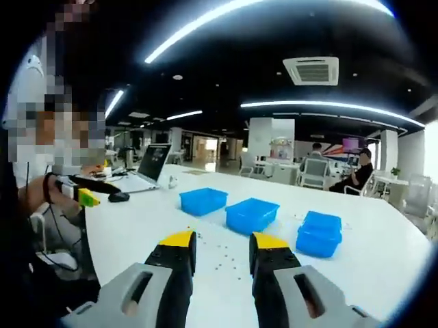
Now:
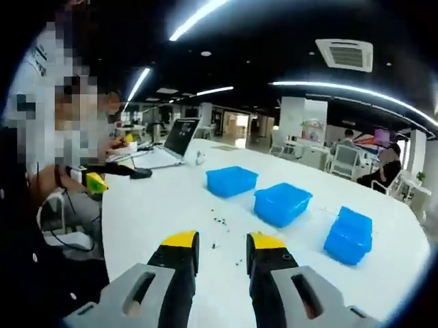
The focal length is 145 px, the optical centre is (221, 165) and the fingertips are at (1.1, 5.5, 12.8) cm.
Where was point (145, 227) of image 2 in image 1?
[128, 245]
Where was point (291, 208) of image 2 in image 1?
[260, 219]
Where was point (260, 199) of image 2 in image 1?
[231, 213]
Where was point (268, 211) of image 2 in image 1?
[239, 223]
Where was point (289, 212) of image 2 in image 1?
[259, 222]
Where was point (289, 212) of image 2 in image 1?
[258, 222]
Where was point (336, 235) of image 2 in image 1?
[306, 235]
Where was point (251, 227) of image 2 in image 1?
[225, 239]
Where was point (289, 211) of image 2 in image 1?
[259, 221]
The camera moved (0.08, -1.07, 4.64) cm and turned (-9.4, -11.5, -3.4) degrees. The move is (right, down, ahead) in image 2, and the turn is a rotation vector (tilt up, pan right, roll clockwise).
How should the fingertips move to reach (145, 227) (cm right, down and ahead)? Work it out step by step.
In image 1: (128, 245)
Lens distortion: too large to triangulate
Depth: about 26.6 cm
Right of the camera: about -16.8 cm
Down from the camera: about 13.7 cm
Offset = (right, down, depth) - fingertips = (-16.8, 13.7, 26.6) - (1.1, 5.5, 12.8) = (-17.9, 8.2, 13.8) cm
Would the fingertips close on that exact spot? no
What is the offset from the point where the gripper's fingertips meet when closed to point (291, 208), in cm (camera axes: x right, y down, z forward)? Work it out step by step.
In image 1: (260, 219)
Lens distortion: too large to triangulate
Depth: about 30.0 cm
Right of the camera: about 16.2 cm
Down from the camera: about 10.2 cm
Offset = (right, down, depth) - fingertips = (16.2, 10.2, 30.0) - (1.1, 5.5, 12.8) = (15.1, 4.7, 17.2) cm
Would the fingertips close on that exact spot? no
